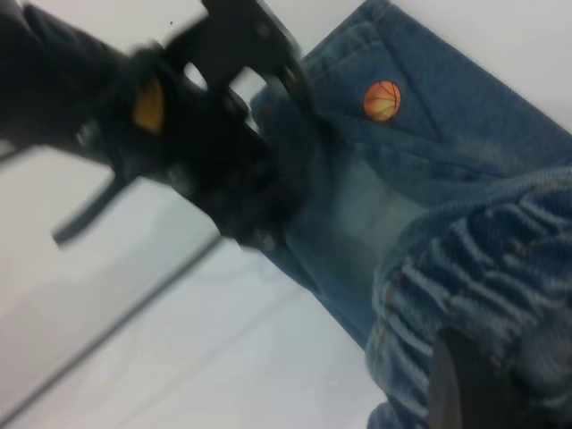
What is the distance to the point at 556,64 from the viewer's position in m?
0.366

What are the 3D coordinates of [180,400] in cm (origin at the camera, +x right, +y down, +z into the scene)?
(-8.1, 14.7, 43.9)

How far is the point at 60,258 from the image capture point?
0.535 metres

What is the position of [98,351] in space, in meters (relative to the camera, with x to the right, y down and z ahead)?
(-0.163, 0.120, 0.490)

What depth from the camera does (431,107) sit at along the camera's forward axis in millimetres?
381

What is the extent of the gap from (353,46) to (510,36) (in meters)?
0.110

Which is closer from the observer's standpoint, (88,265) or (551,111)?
(551,111)

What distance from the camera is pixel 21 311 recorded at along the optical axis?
0.546 meters

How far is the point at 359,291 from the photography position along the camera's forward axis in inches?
14.66

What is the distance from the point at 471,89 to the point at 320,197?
126 mm

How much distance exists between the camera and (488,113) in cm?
36.5

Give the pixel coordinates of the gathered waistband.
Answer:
(474, 278)

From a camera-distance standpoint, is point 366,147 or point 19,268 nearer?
point 366,147

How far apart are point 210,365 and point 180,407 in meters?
0.041

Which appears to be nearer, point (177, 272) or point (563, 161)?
point (563, 161)

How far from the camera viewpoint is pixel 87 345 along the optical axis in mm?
497

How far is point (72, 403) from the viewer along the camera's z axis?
0.492 metres

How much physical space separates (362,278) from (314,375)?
83 millimetres
